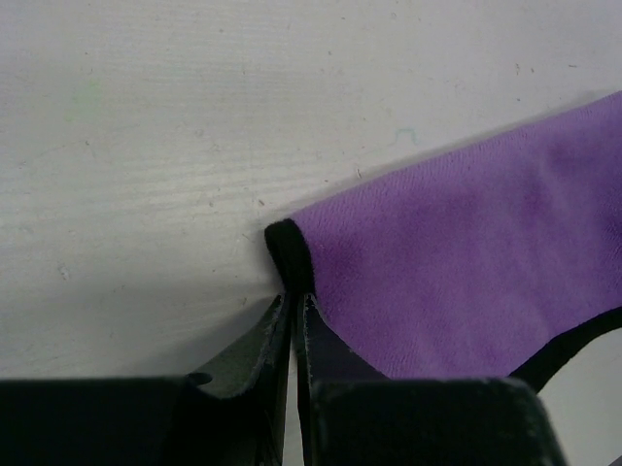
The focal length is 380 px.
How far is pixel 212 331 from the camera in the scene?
0.143 metres

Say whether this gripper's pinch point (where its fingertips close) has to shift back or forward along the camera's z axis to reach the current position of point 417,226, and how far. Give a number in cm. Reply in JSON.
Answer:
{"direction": "forward", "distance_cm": 3.9}

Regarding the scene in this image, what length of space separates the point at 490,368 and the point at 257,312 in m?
0.136

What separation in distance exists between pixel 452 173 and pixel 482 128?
4.5 cm

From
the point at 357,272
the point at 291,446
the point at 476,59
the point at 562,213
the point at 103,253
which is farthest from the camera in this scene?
the point at 562,213

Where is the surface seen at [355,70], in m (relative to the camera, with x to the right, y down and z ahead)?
(0.018, -0.079, 0.180)

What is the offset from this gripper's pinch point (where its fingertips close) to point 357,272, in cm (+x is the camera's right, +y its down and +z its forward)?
(2.6, -0.8, 2.3)

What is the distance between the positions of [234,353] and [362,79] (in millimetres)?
146

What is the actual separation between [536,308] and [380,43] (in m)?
0.176

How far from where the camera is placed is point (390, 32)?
0.192 m

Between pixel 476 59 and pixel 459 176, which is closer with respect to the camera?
pixel 459 176

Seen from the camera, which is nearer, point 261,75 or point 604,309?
point 261,75

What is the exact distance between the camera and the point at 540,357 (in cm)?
22.5

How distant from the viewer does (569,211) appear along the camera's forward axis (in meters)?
0.244

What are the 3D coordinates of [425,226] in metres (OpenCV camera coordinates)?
(0.054, -0.005, 0.189)

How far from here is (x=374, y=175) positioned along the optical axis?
0.594 ft

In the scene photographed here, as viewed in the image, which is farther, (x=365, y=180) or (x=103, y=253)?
(x=365, y=180)

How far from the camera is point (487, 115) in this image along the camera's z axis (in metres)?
0.221

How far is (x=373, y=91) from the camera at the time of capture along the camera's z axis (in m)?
0.184

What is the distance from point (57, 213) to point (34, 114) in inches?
1.30

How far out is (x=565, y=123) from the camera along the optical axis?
240 millimetres

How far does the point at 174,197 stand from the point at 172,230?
1.2cm

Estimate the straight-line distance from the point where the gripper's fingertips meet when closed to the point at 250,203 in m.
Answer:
0.042

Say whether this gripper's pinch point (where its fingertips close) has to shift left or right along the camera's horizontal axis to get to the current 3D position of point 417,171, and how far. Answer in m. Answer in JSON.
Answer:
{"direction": "right", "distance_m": 0.057}

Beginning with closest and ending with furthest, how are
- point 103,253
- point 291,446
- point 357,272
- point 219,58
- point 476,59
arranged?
point 291,446 < point 103,253 < point 219,58 < point 357,272 < point 476,59

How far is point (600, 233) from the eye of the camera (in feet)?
0.838

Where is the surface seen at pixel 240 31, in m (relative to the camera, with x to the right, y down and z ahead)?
(-0.032, -0.085, 0.156)
